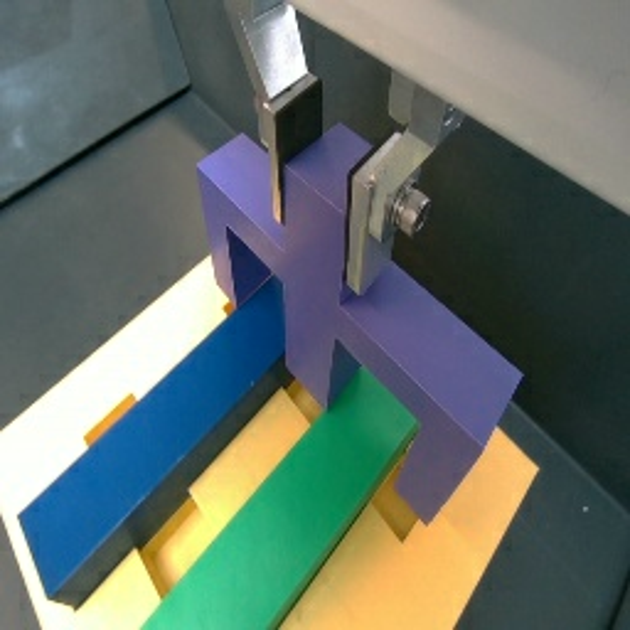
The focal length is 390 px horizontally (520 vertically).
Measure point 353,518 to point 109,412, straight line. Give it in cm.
15.3
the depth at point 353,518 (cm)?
19.5
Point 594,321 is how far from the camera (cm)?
23.8
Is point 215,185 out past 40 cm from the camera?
no
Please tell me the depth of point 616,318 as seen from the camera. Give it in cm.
22.9
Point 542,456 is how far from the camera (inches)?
10.9
